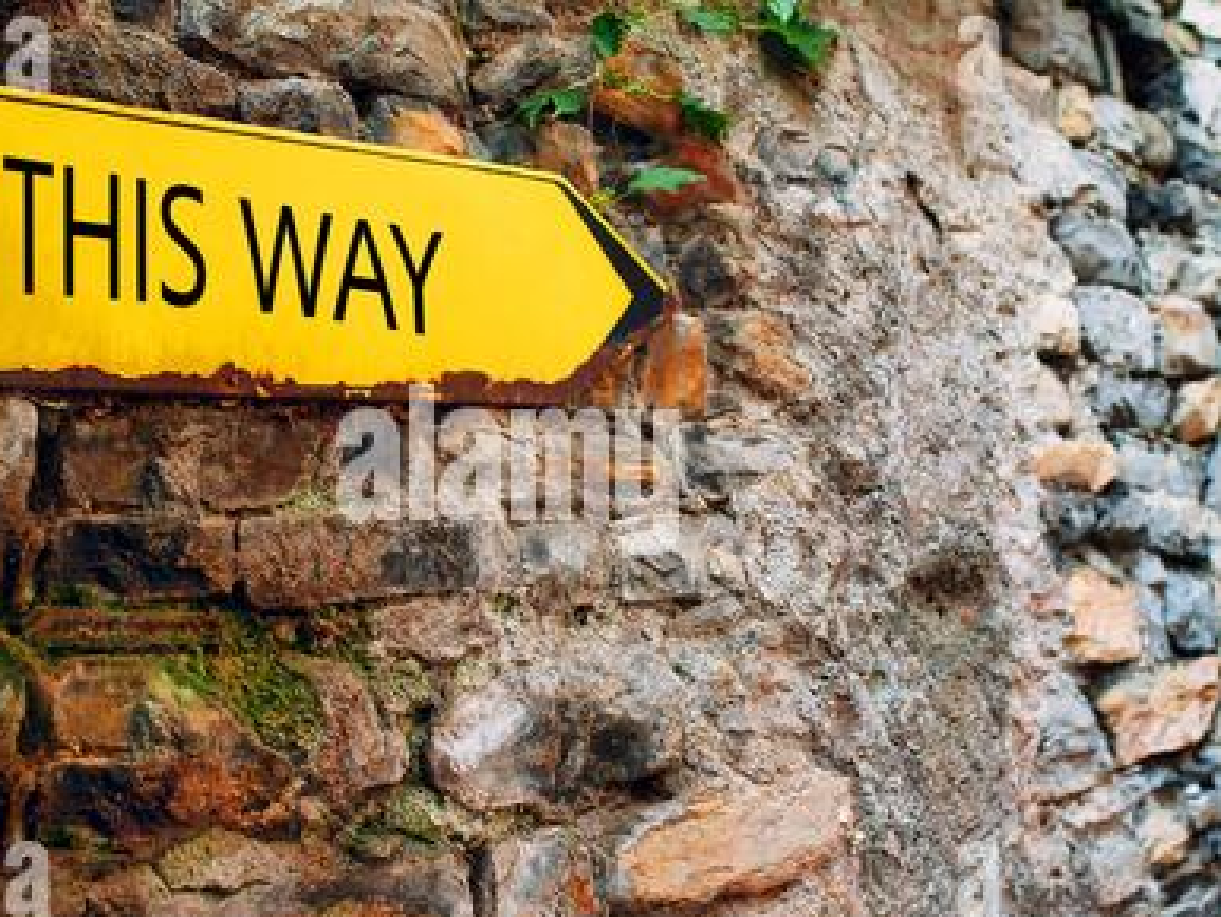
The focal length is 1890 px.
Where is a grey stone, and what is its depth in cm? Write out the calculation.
Position in the image: (559, 731)
Endpoints: (429, 763), (683, 702)
Size in pixels = sqrt((683 - 429)**2 + (763 - 702)**2) = 261 px
Actual size ~ 18.0 cm
Depth = focal length * actual size / size in pixels = 1890 * 18.0 / 261 = 130.3 cm
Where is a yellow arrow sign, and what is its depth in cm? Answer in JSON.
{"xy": [198, 255], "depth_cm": 119.8}
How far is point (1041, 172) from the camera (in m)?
1.767
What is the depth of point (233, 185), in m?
1.215
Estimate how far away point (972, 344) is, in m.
1.626
